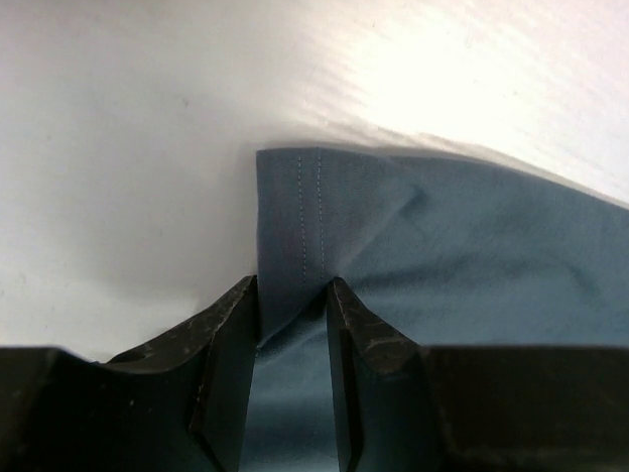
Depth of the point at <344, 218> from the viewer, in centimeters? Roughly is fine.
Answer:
14 cm
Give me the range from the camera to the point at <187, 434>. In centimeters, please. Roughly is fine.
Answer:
7 cm
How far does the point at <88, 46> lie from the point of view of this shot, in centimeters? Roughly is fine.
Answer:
11 cm
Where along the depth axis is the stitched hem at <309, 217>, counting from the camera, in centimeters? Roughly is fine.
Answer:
13 cm
